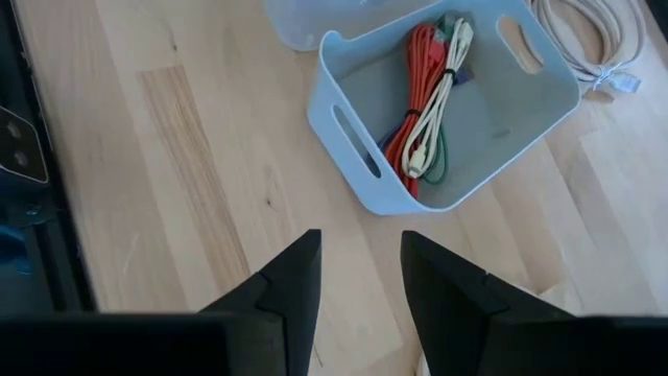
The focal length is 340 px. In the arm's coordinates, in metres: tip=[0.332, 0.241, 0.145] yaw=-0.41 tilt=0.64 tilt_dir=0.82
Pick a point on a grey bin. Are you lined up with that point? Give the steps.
Grey bin: at (458, 157)
Spot straight below the gripper: (296, 260)
Gap right in the picture ≈ 0.151 m
Gap up in the picture ≈ 0.095 m
Picture right, in the arm's axes = (cos(yaw), sin(yaw)) = (cos(-0.41), sin(-0.41)) = (0.917, -0.399)
Picture up, in the arm's axes = (-sin(yaw), cos(yaw)) = (0.399, 0.917)
Move = gap right · picture right + gap up · picture up = 0.151 · (0.917, -0.399) + 0.095 · (0.399, 0.917) = (0.176, 0.027) m
New position = tip + move = (0.332, 0.241) + (0.176, 0.027) = (0.508, 0.268) m
Distance to move = √(0.176² + 0.027²) = 0.178 m
Lined up (within 0.02 m)? 0.178 ≥ 0.02, so no
